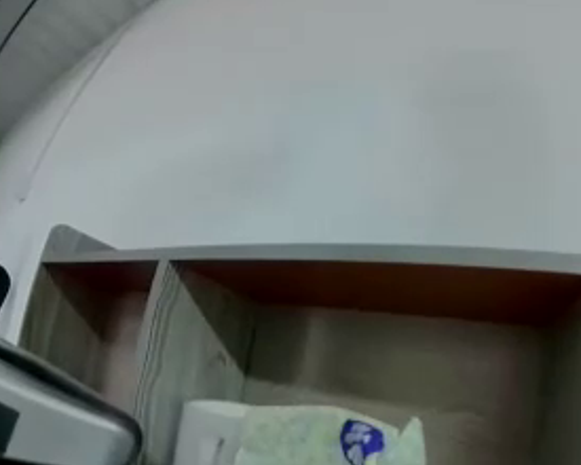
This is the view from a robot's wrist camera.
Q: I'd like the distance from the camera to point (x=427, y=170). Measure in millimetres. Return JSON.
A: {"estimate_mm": 329}
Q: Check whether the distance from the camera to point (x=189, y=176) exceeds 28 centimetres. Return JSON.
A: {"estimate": true}
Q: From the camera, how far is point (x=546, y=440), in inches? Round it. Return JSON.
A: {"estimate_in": 6}
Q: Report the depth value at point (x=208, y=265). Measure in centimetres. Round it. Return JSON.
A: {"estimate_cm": 26}
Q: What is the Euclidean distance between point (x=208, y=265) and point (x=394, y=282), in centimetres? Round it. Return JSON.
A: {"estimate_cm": 15}
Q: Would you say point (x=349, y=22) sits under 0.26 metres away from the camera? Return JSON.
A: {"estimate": false}
